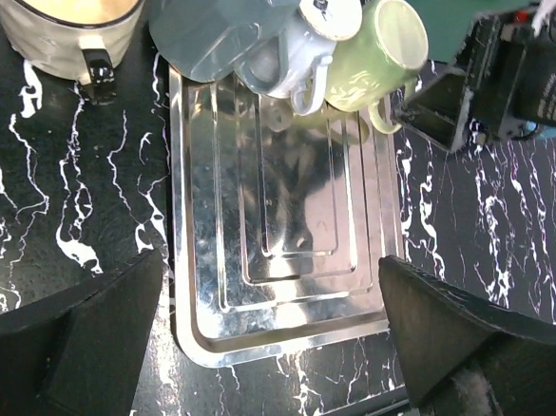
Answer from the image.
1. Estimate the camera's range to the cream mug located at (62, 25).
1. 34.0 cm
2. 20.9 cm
2
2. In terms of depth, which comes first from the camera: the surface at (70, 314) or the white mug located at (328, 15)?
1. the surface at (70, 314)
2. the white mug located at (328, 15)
1
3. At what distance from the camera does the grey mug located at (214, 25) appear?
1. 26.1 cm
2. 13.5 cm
1
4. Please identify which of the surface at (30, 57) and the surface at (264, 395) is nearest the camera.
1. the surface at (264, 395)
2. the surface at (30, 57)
2
